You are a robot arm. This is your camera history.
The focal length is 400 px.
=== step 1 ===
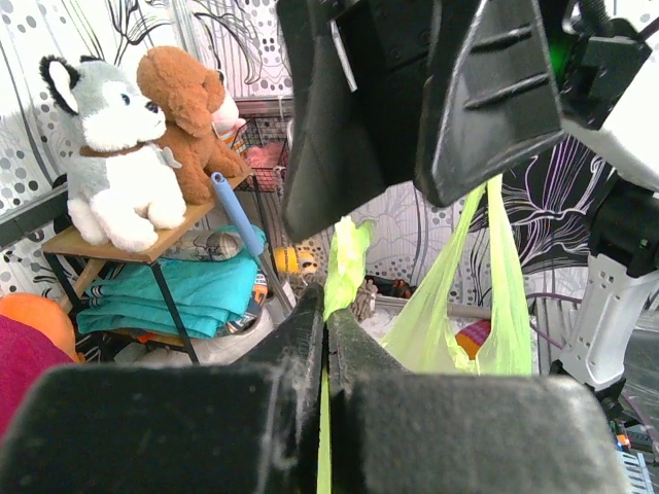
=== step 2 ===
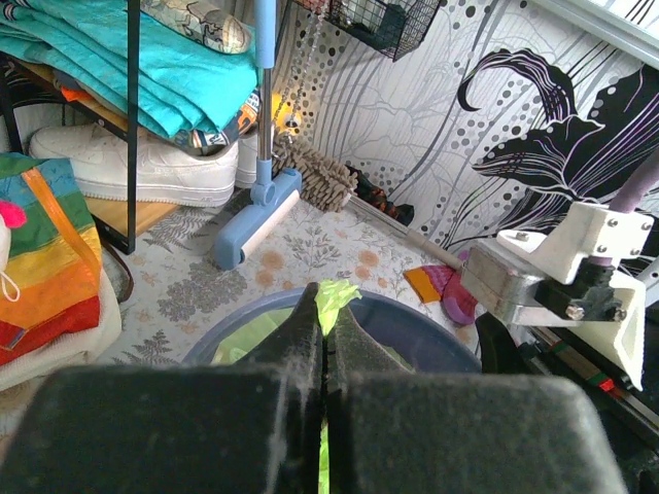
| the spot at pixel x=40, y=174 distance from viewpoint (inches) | 20 |
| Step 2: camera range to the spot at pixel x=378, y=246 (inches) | 30 |
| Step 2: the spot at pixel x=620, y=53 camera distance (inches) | 23 |
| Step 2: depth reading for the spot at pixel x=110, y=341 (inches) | 19 |
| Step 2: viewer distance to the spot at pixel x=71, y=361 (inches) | 17 |
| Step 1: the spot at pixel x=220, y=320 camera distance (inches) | 24 |
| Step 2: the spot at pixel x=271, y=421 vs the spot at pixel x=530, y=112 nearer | spot at pixel x=271, y=421 |
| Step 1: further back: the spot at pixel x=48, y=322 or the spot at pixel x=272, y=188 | spot at pixel x=272, y=188 |
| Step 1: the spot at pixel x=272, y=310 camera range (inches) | 31 |
